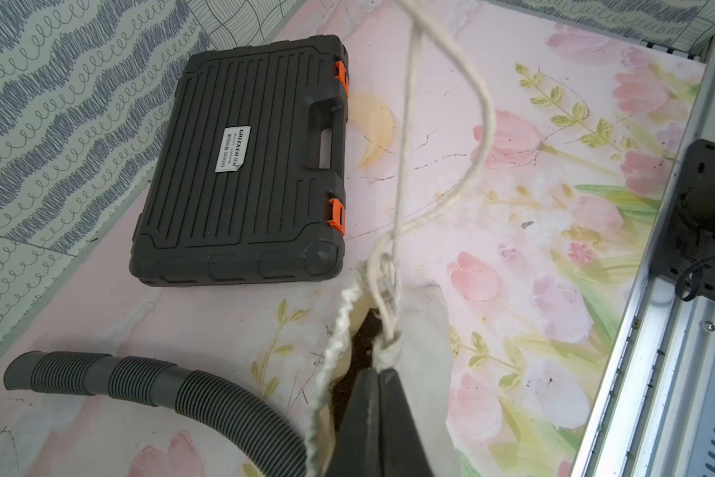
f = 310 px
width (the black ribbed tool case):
11 inches
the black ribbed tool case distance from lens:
15 inches
